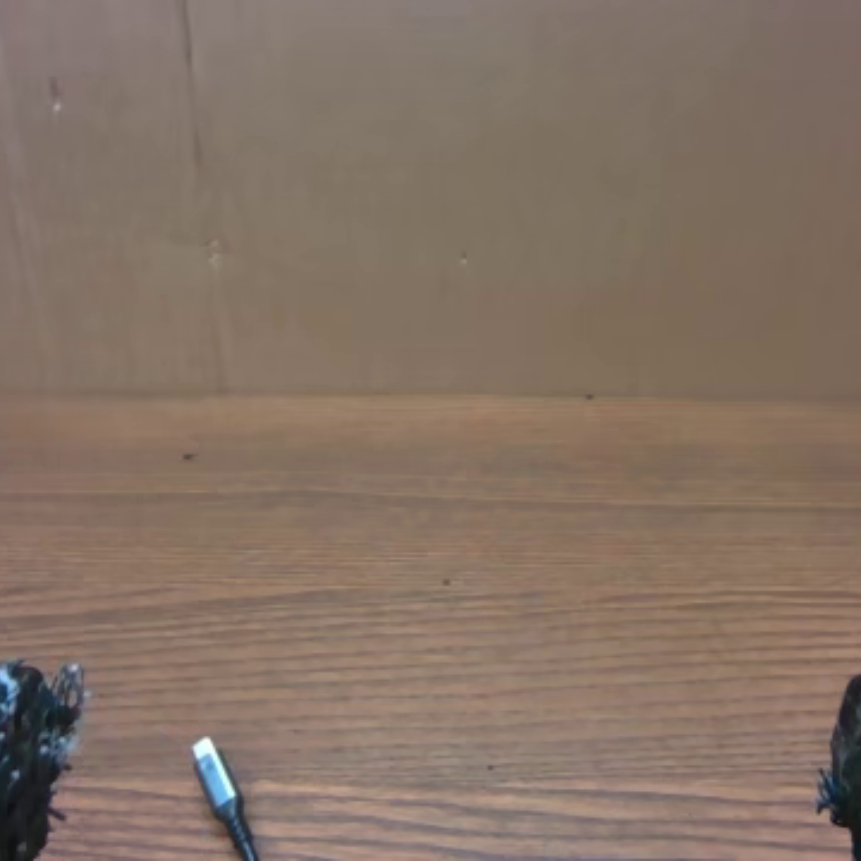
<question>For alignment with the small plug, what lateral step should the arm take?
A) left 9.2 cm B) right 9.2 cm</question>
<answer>A)</answer>
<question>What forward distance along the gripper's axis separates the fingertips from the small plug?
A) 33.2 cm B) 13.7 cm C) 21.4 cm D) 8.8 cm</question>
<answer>B)</answer>
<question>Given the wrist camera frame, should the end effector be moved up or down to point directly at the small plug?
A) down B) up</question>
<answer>A)</answer>
